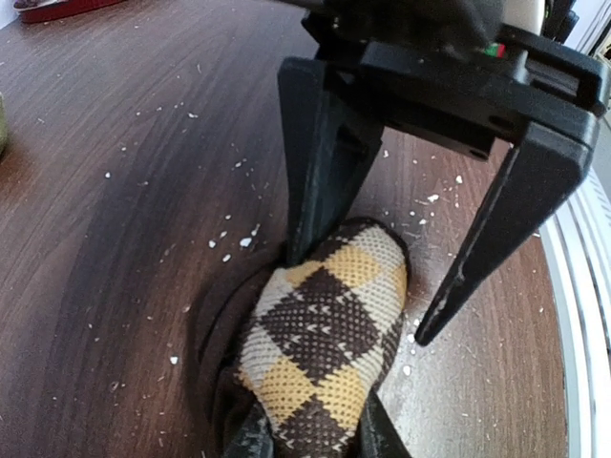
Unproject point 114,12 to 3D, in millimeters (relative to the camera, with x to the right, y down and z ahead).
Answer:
(-250, -280, 278)

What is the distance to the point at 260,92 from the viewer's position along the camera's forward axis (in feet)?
0.691

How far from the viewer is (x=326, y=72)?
0.089m

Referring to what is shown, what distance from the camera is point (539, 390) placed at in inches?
4.99

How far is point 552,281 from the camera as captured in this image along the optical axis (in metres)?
0.167

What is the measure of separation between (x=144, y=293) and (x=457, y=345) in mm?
143

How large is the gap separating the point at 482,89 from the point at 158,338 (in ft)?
0.457

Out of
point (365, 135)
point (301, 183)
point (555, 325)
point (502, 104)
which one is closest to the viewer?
point (502, 104)

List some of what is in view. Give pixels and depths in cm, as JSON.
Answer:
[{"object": "sock", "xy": [325, 334], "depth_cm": 7.9}]

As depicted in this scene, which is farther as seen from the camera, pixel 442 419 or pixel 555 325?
pixel 555 325

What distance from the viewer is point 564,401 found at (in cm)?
12.4

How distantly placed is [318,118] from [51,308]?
0.139 m

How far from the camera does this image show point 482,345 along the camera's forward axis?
0.449 ft

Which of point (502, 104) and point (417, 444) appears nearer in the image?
point (502, 104)

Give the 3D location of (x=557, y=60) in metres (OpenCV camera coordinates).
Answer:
(0.065, -0.048, 0.060)

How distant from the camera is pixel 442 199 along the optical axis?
184 mm

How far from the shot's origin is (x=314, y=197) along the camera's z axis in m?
0.109
